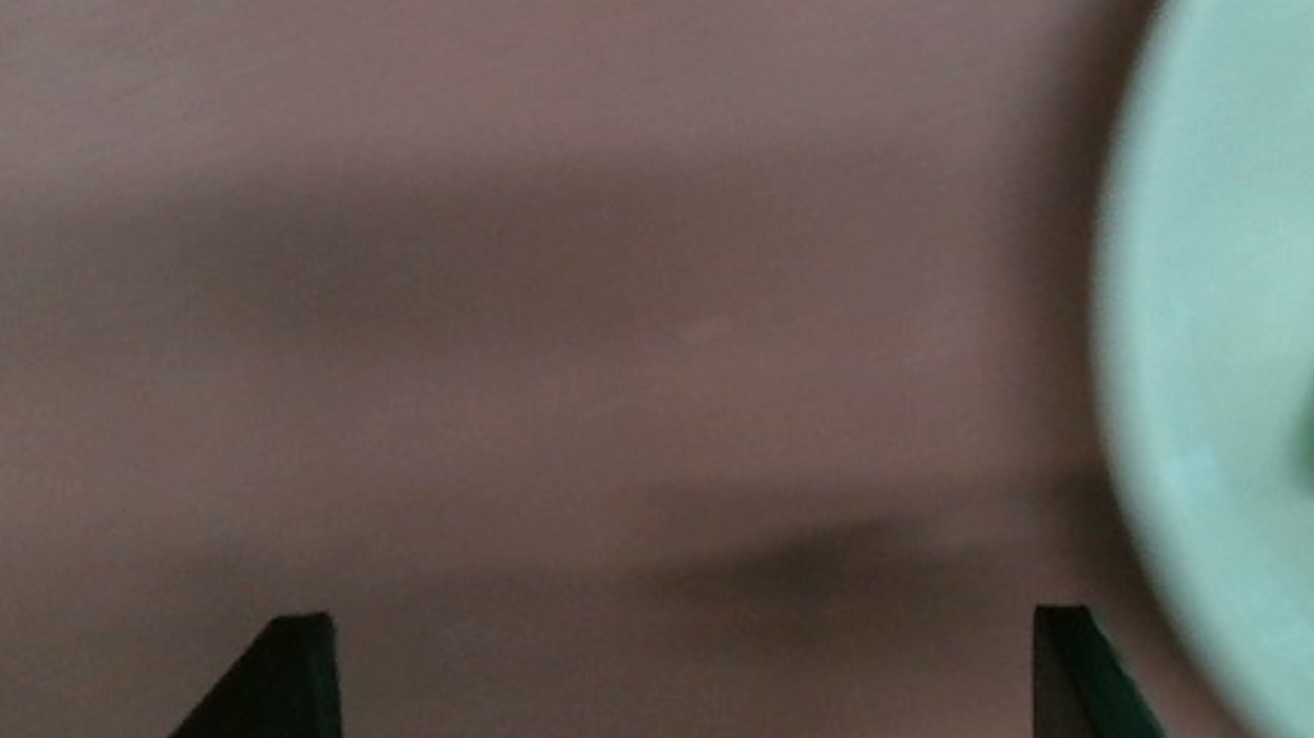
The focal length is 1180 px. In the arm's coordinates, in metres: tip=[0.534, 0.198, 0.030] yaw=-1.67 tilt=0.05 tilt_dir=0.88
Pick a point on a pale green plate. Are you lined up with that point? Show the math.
Pale green plate: at (1248, 227)
Where the gripper would land: (705, 537)
Gap right in the picture ≈ 0.086 m
Gap up in the picture ≈ 0.053 m
Picture right, in the arm's axes = (cos(yaw), sin(yaw)) = (cos(-1.67), sin(-1.67)) = (-0.099, -0.995)
Picture up, in the arm's axes = (-sin(yaw), cos(yaw)) = (0.995, -0.099)
Move = gap right · picture right + gap up · picture up = 0.086 · (-0.099, -0.995) + 0.053 · (0.995, -0.099) = (0.044, -0.091) m
Goal = tip + move = (0.534, 0.198) + (0.044, -0.091) = (0.578, 0.107) m
Length of the move = √(0.044² + (-0.091)²) = 0.101 m
Lined up (within 0.02 m)? 0.101 ≥ 0.02, so no
